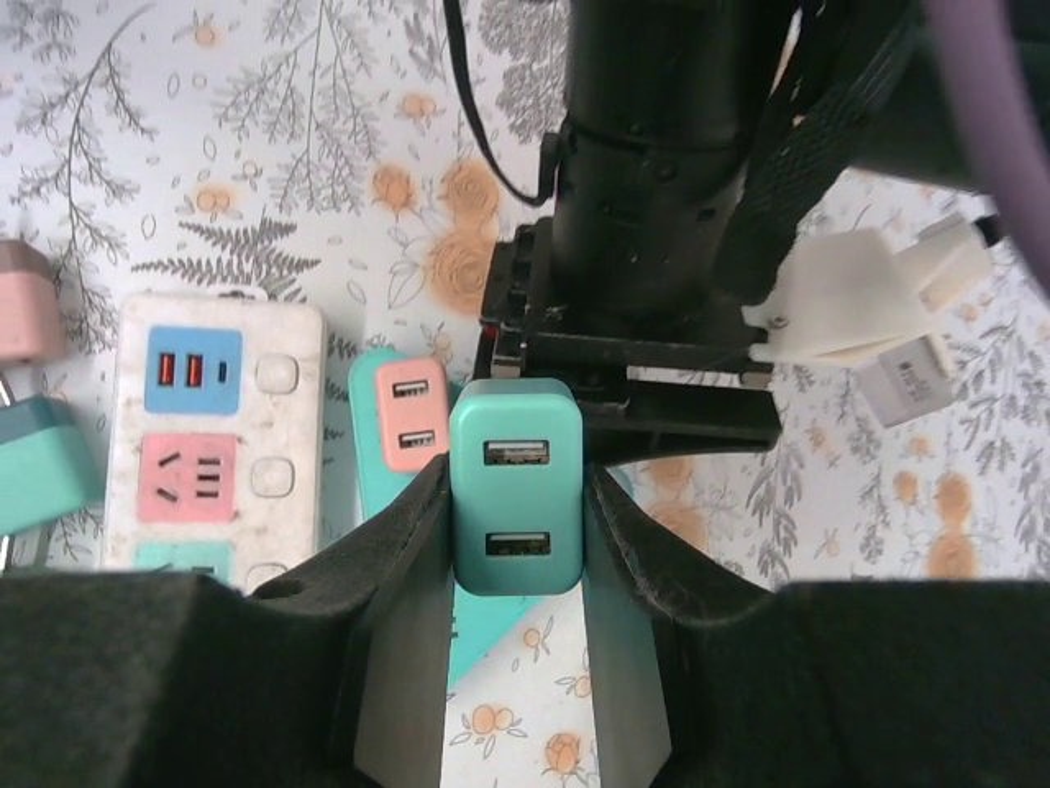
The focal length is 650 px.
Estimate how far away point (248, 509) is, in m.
0.255
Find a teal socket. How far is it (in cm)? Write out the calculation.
Location: (515, 455)
Endpoints: (451, 487), (581, 487)
Apparent span = 581 - 451 = 130 px
Physical span ≈ 2.5 cm
Distance = focal length * physical span / apparent span = 650 * 2.5 / 130 = 12.5 cm
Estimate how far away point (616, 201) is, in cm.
17.8
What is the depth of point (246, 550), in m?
0.253
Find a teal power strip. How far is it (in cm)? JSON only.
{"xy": [378, 491], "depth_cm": 26.6}
